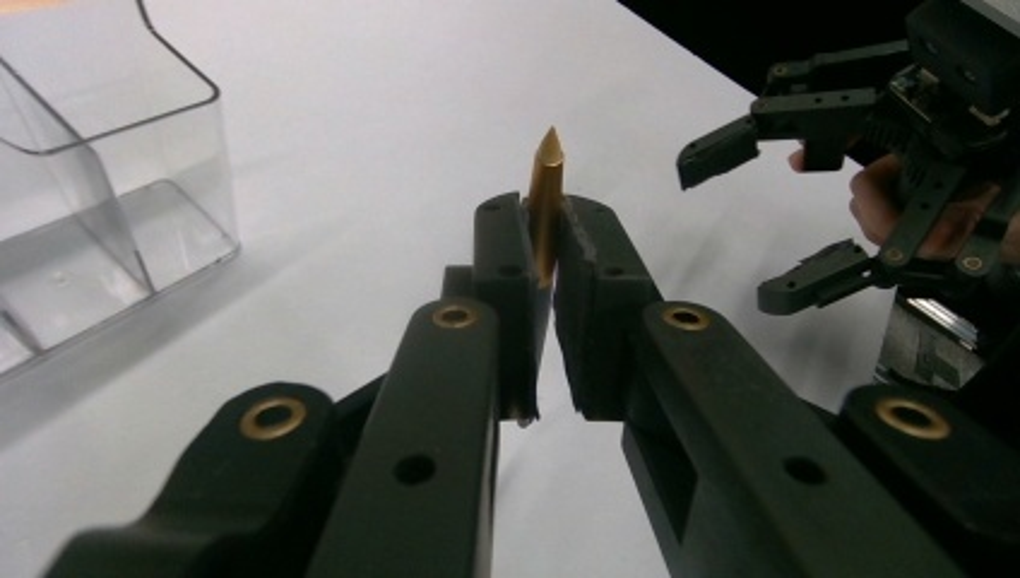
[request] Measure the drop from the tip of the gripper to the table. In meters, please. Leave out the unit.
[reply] 0.137
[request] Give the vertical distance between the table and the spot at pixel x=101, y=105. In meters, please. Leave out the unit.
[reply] 0.052
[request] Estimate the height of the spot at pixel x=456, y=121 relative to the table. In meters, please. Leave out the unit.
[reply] 0.000
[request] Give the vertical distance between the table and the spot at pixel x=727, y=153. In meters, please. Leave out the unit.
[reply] 0.089
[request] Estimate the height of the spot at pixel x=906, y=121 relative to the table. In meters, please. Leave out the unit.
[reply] 0.137
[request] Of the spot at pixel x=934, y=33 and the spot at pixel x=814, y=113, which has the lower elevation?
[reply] spot at pixel x=814, y=113
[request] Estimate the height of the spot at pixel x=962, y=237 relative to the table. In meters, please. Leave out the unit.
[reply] 0.125
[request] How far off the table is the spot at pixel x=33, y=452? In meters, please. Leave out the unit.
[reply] 0.000
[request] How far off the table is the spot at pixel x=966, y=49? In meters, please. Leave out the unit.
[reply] 0.168
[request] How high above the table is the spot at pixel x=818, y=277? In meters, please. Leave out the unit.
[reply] 0.098
